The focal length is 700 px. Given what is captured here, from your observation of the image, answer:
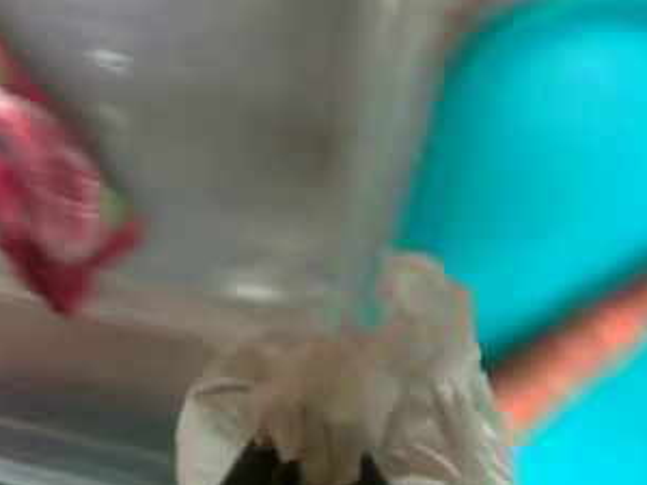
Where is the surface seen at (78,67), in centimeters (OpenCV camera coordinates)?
(-8.5, -6.1, 23.9)

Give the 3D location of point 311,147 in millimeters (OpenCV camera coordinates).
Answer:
(-4, -33, 239)

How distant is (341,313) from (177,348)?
69 millimetres

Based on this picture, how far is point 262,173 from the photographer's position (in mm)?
245

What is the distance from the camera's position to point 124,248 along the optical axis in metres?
0.26

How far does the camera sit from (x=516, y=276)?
24.6 centimetres

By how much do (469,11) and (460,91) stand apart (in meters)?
0.03

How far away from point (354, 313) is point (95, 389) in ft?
0.38

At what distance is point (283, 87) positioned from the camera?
0.23 meters

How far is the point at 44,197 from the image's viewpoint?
0.789 ft

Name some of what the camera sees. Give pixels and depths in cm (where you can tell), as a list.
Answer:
- tub [404,63]: 22.6 cm
- paper wad [359,391]

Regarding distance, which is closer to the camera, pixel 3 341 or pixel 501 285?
pixel 501 285

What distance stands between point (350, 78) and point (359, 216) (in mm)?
48

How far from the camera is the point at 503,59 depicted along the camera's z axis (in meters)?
0.22

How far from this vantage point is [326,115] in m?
0.23

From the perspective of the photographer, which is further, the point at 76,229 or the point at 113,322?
the point at 113,322

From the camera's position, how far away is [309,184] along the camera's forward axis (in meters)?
0.24
